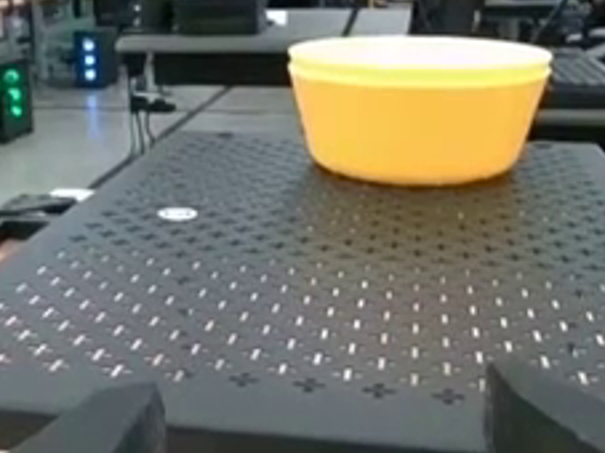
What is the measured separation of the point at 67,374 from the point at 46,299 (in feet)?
0.169

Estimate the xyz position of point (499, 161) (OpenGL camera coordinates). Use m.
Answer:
(0.088, 0.029, -0.396)

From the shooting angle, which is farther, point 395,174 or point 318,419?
point 395,174

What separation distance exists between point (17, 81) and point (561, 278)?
3877 millimetres

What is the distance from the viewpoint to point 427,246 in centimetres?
30.0

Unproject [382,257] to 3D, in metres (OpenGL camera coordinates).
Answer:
(0.026, -0.010, -0.292)

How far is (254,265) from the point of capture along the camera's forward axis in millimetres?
285

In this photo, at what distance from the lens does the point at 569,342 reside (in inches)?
8.81

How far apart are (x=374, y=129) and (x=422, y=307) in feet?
0.471

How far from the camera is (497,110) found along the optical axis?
0.382 m

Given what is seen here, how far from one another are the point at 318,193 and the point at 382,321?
14.0 cm

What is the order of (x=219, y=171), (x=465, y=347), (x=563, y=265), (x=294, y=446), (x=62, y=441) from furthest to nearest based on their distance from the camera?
1. (x=219, y=171)
2. (x=563, y=265)
3. (x=465, y=347)
4. (x=294, y=446)
5. (x=62, y=441)

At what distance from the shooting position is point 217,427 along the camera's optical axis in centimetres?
18.5

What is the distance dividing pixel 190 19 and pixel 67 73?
12.482ft

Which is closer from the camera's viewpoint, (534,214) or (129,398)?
(129,398)

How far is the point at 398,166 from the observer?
1.255 feet

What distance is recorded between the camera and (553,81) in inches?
40.37

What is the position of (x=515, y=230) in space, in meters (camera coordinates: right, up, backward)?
(0.077, -0.002, -0.320)

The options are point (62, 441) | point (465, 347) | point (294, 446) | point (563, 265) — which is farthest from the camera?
point (563, 265)

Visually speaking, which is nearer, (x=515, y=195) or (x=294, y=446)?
(x=294, y=446)

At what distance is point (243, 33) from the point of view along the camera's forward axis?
1.109m

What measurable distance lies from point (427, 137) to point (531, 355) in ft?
0.571

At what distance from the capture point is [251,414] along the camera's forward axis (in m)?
0.190
